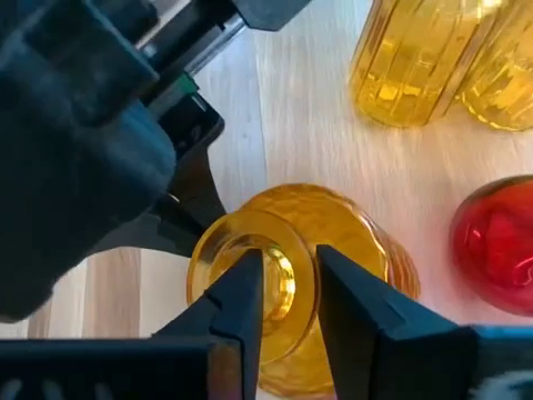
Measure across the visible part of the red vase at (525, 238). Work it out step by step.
Real size ≈ 6.5 cm
Edges: (525, 176), (525, 315)
Size in the image = 315 − 176 = 139 px
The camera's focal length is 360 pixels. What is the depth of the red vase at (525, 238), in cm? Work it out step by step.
Distance = focal length × real size ÷ size in the image = 360 × 6.5 ÷ 139 = 16.8 cm
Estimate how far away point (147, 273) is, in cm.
26.9
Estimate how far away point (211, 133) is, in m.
0.122
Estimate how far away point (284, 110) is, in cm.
24.3
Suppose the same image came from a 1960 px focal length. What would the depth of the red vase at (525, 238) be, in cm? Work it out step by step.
Distance = focal length × real size ÷ size in the image = 1960 × 6.5 ÷ 139 = 91.7 cm
